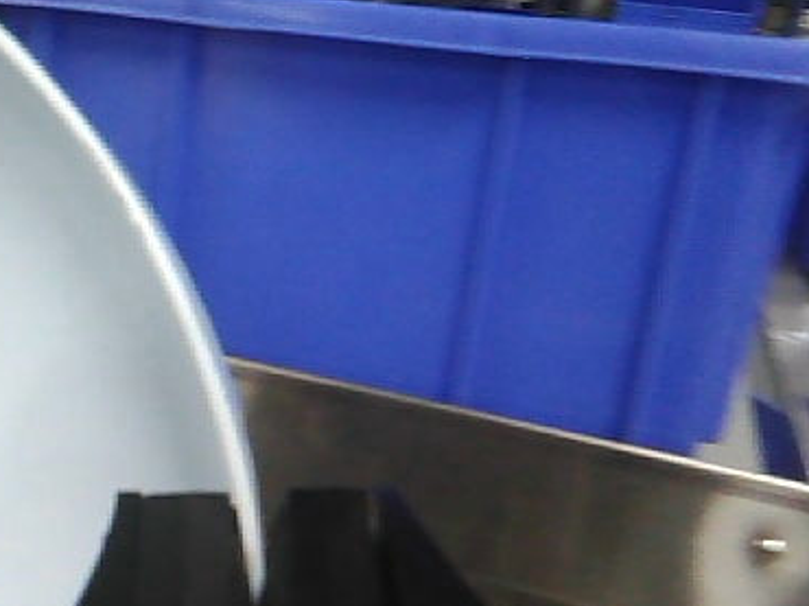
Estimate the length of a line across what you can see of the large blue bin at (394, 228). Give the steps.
Real size ≈ 15.3 cm
Endpoints: (380, 389), (415, 10)
Size in the image = √((415 - 380)² + (389 - 10)²) = 381 px
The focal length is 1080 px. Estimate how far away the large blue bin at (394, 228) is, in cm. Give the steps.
Distance from the camera = focal length × real size / size in the image = 1080 × 15.3 / 381 = 43.4 cm
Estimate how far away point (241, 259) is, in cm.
46.2
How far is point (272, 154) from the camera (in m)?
0.445
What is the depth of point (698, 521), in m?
0.408
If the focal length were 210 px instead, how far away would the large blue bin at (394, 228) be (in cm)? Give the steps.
Distance from the camera = focal length × real size / size in the image = 210 × 15.3 / 381 = 8.4 cm
